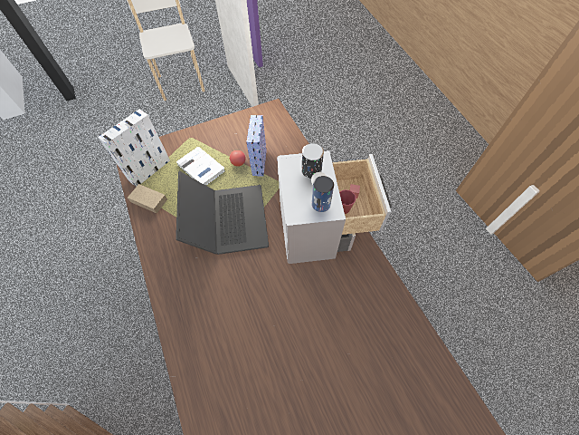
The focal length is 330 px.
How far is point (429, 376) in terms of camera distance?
1.143m

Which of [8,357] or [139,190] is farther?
[8,357]

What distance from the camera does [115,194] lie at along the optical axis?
2601 millimetres

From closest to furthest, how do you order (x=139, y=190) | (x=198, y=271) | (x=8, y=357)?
(x=198, y=271) → (x=139, y=190) → (x=8, y=357)

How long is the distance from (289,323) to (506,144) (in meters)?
1.769

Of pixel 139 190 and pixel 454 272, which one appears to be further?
pixel 454 272

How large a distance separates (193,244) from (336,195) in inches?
23.41

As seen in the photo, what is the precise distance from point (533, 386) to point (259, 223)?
1846 mm

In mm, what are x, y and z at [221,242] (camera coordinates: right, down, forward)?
(-295, 107, 1408)

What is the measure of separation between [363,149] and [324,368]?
6.747 feet

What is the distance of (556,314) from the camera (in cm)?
207.8

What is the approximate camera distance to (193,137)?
5.740ft

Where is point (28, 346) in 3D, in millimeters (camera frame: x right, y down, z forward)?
(-1613, 797, 2016)

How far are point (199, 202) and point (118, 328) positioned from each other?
1217 mm

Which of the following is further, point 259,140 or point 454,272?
point 454,272

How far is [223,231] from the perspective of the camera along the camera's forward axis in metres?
1.436

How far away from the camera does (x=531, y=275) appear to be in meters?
2.208

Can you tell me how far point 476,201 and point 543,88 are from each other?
2.980 feet

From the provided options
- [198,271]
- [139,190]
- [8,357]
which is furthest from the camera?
[8,357]

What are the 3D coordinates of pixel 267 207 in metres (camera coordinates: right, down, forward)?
(-0.103, -0.048, 1.515)

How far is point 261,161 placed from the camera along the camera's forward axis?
151.4 cm

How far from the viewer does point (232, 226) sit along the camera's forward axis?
1450mm

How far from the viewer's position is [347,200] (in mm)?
1290
